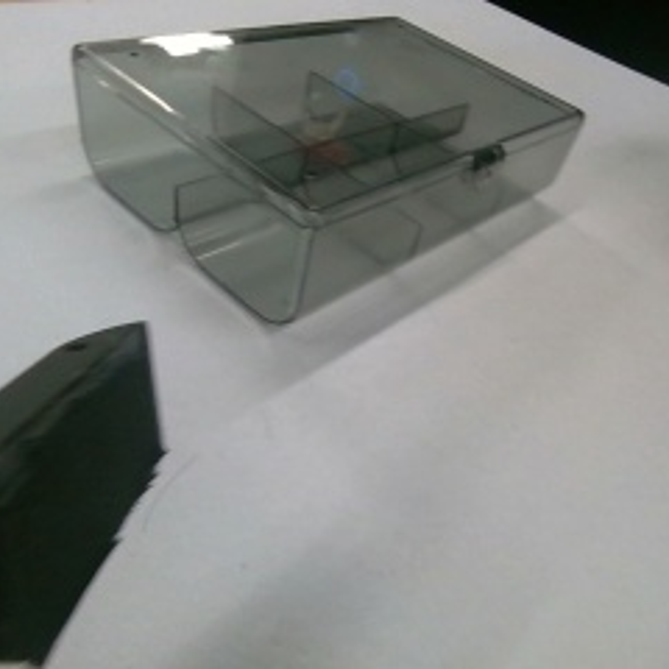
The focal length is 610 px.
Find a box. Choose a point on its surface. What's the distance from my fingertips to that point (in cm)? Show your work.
Where the fingertips would meet: at (441, 345), depth ≈ 11.2 cm
Box: at (360, 146), depth ≈ 26.8 cm
Ahead = object depth − fingertip depth = 26.8 − 11.2 = 15.6 cm
Right of the fingertips ≈ -2.2 cm
Down from the fingertips ≈ -8.5 cm
Total distance = √(ahead² + right² + down²) = √(15.6² + (-2.2)² + (-8.5)²) = 17.9 cm
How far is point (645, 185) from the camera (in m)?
0.365
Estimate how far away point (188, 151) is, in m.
0.190
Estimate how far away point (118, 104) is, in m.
0.203
